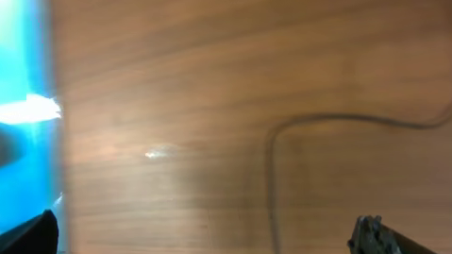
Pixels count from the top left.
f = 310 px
### I need to center on the phone. Shift left or right?
left

### fingertips to the phone, forward component along the gripper's pointing direction only in cm? Round it.
4

